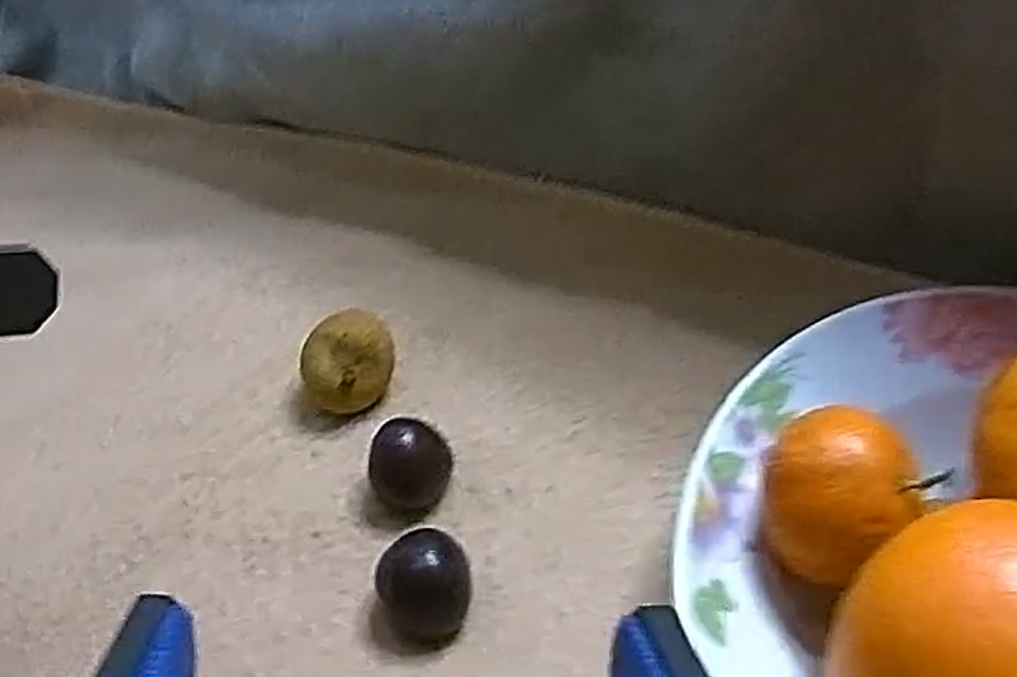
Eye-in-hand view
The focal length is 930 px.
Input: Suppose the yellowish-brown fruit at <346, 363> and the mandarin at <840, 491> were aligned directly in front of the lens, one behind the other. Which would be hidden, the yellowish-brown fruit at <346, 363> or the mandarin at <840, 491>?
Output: The yellowish-brown fruit
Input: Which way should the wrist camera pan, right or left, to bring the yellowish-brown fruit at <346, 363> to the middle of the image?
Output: Left
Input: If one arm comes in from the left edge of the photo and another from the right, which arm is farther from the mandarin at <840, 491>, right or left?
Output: Left
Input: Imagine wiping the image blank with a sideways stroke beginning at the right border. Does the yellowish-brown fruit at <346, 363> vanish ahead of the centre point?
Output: No
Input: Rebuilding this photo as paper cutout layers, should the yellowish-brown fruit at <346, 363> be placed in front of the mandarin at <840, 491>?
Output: No
